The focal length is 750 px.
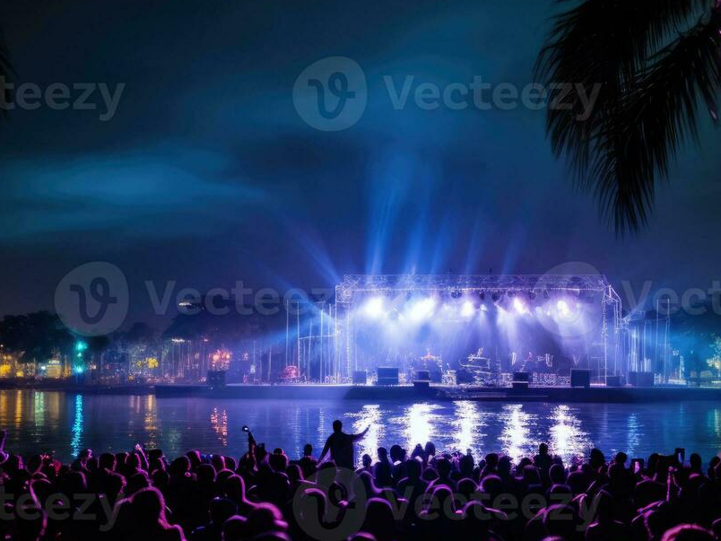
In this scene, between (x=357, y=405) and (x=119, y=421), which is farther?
(x=357, y=405)

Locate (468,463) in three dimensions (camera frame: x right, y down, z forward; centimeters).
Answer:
(152, 272, 1028)

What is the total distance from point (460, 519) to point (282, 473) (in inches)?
107

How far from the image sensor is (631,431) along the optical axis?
92.9 ft

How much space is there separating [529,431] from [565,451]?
596 cm

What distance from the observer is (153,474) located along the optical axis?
965 cm

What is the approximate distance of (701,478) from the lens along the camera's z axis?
8.69 meters

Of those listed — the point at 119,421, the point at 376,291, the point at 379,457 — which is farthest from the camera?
the point at 376,291

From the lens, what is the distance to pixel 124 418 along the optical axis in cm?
3807

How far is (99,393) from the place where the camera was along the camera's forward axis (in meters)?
73.8

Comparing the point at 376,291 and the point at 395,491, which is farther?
the point at 376,291

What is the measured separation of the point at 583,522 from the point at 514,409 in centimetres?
3365

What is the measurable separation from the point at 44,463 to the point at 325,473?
5.23 metres

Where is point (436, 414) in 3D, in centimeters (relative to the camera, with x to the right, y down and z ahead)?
(375, 711, 3634)

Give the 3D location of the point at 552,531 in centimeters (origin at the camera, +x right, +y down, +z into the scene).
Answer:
(165, 224, 619)

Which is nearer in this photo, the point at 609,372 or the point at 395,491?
the point at 395,491

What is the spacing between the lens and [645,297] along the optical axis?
215 feet

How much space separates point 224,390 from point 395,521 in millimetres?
51365

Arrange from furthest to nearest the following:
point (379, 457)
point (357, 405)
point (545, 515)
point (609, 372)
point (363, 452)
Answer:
point (609, 372) > point (357, 405) > point (363, 452) > point (379, 457) > point (545, 515)

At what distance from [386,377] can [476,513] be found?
4585 centimetres

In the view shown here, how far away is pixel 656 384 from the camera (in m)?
61.2

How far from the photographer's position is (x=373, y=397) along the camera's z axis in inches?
1904

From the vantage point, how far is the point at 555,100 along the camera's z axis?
867 cm
